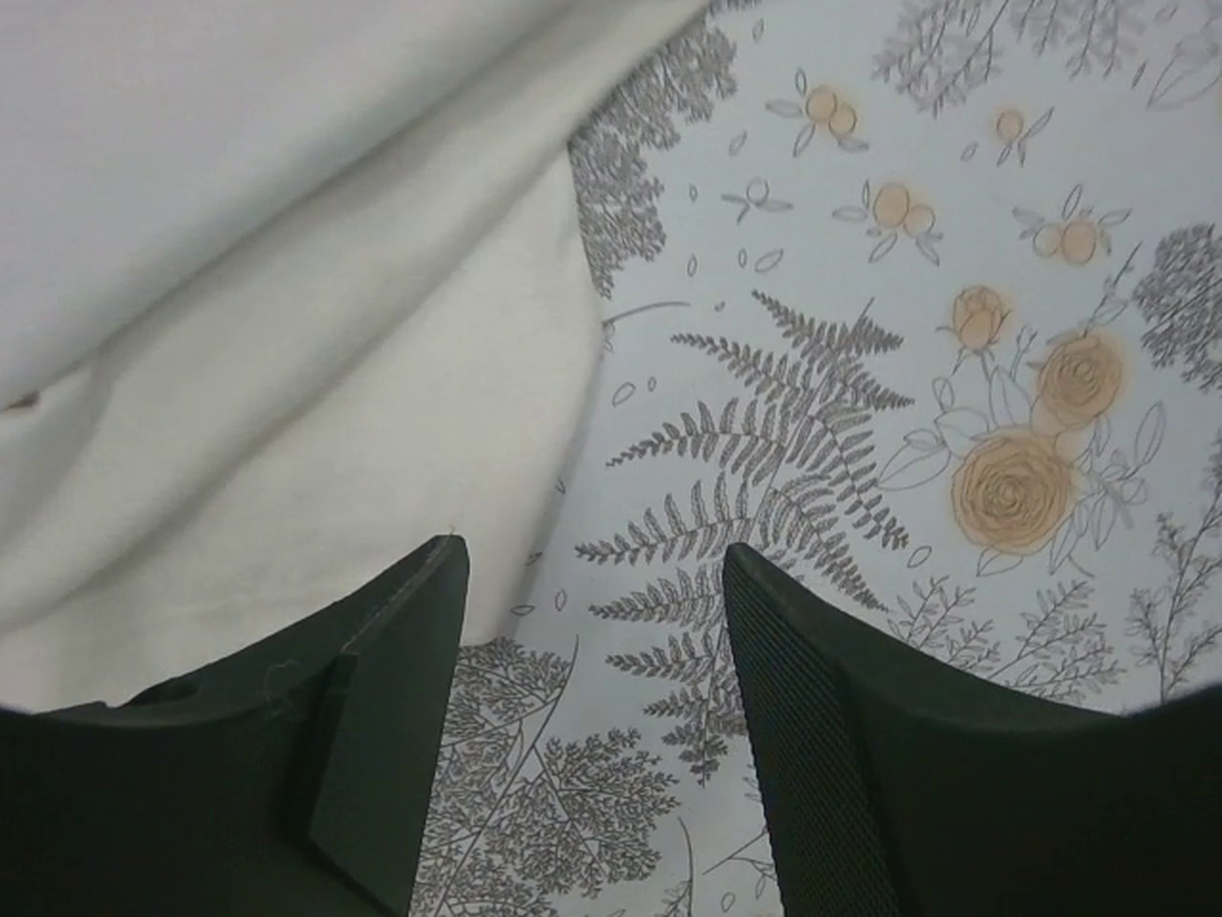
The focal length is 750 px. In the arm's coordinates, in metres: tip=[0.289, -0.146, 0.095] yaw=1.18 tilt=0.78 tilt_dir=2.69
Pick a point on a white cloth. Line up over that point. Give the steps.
White cloth: at (316, 409)
Where the gripper would land: (578, 496)
Error right in the picture: about -0.079 m
Error up in the picture: about 0.027 m
Picture right, in the arm's axes = (cos(yaw), sin(yaw)) = (cos(1.18), sin(1.18)) = (0.381, 0.925)
Picture up, in the arm's axes = (-sin(yaw), cos(yaw)) = (-0.925, 0.381)
Move = error right * picture right + error up * picture up = -0.079 * (0.381, 0.925) + 0.027 * (-0.925, 0.381) = (-0.055, -0.063) m
New position = tip + move = (0.289, -0.146) + (-0.055, -0.063) = (0.234, -0.209) m
Length of the move = sqrt((-0.055)^2 + (-0.063)^2) = 0.084 m
Already lined up (within 0.02 m)? 0.084 >= 0.02, so no
